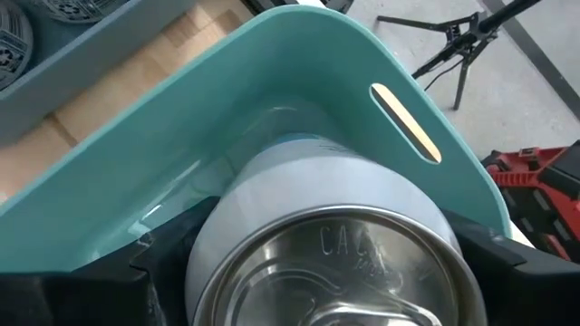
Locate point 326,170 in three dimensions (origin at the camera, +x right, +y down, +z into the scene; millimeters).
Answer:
(9, 2, 71)

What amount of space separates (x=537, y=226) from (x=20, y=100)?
45.61 inches

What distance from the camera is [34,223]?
114 millimetres

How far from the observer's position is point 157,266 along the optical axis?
0.201ft

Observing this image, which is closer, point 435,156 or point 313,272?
point 313,272

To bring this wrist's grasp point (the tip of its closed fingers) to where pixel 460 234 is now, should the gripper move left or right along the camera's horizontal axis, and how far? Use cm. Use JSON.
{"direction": "right", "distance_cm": 3.3}

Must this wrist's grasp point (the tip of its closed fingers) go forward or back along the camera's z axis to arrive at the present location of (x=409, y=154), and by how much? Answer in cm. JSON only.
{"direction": "forward", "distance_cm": 4.1}

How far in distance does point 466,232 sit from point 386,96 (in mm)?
81

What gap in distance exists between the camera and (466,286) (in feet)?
0.214

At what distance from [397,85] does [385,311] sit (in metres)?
0.097

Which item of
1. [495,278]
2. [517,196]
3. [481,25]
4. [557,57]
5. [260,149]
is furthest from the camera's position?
[557,57]

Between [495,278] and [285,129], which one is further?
[285,129]

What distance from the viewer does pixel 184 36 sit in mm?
190

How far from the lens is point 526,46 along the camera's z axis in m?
1.182

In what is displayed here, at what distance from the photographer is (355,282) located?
65mm

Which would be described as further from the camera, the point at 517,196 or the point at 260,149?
the point at 517,196

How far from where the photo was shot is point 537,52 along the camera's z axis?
1.186 meters

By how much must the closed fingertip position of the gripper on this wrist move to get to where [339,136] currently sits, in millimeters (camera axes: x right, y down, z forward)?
(22, -34, 76)

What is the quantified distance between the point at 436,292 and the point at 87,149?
0.117m

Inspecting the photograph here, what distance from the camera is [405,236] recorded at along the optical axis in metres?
0.065

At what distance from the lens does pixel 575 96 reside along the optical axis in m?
1.187

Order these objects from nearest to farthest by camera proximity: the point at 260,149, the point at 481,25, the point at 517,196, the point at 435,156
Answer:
the point at 435,156
the point at 260,149
the point at 481,25
the point at 517,196

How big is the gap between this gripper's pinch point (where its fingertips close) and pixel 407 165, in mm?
72

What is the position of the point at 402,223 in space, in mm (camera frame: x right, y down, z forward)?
(25, 14, 65)

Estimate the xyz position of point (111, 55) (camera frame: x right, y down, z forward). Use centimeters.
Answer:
(-9.8, -5.8, 16.1)

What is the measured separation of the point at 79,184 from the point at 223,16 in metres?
0.136

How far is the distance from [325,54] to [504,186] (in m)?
0.999
